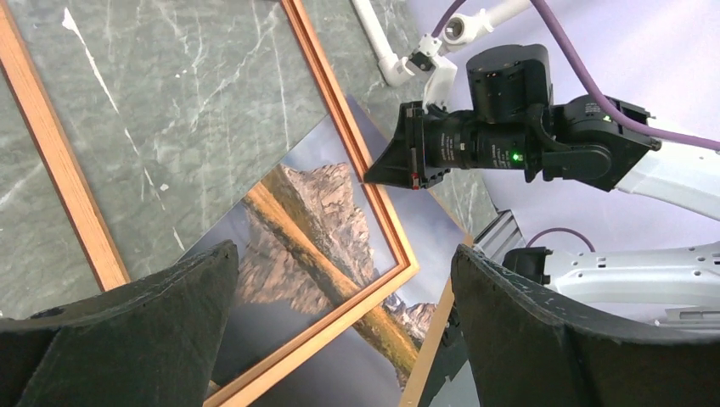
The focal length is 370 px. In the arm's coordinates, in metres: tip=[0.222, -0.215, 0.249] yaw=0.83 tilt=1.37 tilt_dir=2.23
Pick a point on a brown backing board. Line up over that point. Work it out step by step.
Brown backing board: at (25, 86)
Spot straight below the gripper: (167, 308)
Gap right in the picture: about -0.138 m
Gap up in the picture: about 0.148 m
Picture right, in the arm's axes = (cos(yaw), sin(yaw)) = (cos(0.83), sin(0.83)) = (0.675, 0.738)
Picture up, in the arm's axes = (-sin(yaw), cos(yaw)) = (-0.738, 0.675)
Move = gap right * picture right + gap up * picture up = -0.138 * (0.675, 0.738) + 0.148 * (-0.738, 0.675) = (-0.202, -0.002) m
Target = tip + move = (0.222, -0.215) + (-0.202, -0.002) = (0.020, -0.217) m
Length of the move = sqrt((-0.202)^2 + (-0.002)^2) = 0.202 m
Lined up before moving (within 0.02 m)? 0.202 >= 0.02, so no
